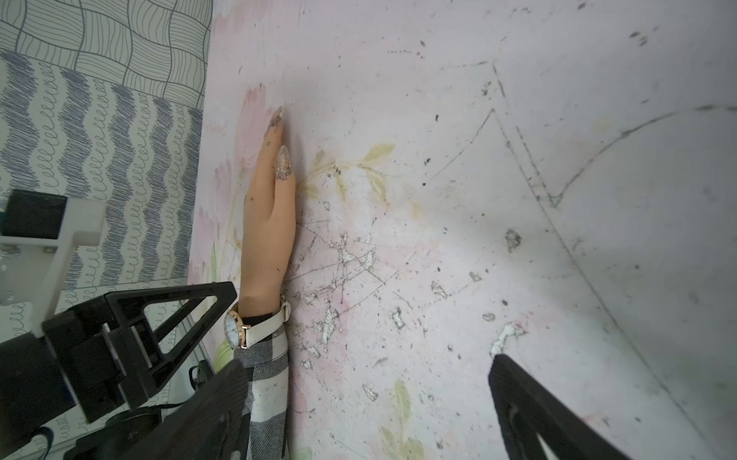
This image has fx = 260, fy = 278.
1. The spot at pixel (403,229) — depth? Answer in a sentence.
It's 17.7 centimetres away.
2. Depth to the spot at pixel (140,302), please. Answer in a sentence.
It's 17.1 centimetres away.
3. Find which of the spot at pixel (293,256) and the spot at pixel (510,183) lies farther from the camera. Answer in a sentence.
The spot at pixel (293,256) is deeper.
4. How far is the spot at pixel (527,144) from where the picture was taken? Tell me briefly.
Maybe 12.7 centimetres.
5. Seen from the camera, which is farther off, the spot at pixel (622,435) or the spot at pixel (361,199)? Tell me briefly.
Looks like the spot at pixel (361,199).
